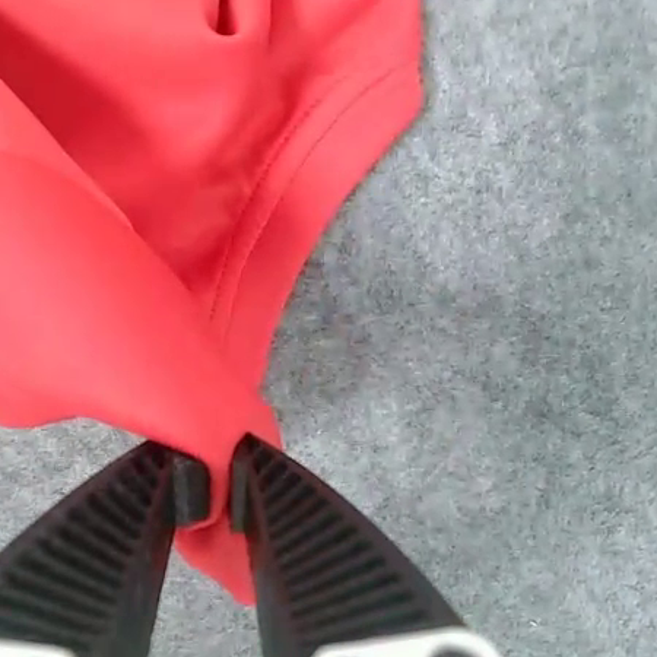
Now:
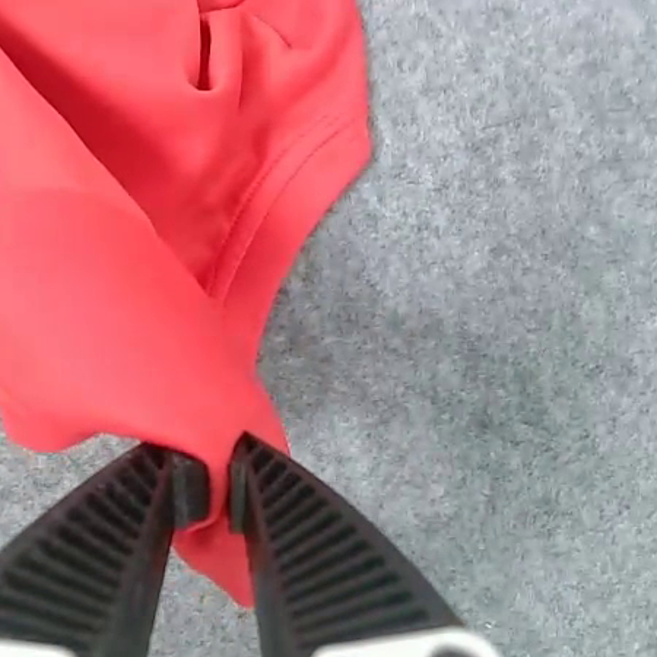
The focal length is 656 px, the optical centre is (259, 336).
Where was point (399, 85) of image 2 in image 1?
[462, 15]
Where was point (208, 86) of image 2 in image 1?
[230, 28]
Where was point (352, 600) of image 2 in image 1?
on the gripper
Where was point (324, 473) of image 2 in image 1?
[357, 463]
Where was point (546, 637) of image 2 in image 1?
[597, 637]
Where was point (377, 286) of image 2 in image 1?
[425, 258]
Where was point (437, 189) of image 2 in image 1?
[502, 143]
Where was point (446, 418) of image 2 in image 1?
[498, 406]
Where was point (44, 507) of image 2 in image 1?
[55, 492]
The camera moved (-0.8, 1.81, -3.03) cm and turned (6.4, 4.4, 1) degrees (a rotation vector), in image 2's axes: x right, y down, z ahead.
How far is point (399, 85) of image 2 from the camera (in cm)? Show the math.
Match in image 1: (462, 15)
Lens distortion: small
Without the rotation = (462, 15) rotated by (-6.4, -4.4, -1) degrees = (395, 104)
Disparity in y = 104 - 85 = 19 px
Pixels from centre = 104 - 336 = -232 px
Depth = (focal length * move down - pixels from centre * move ahead) / disparity = (656 * 1.81 - (-232) * (-3.03)) / 19 = (1187.36 - 702.96) / 19 = 484.4 / 19 = 25.5 cm
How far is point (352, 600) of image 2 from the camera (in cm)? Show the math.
Match in image 1: it moves with the camera, so can't triangulate
Depth by eye ~ 8.7 cm
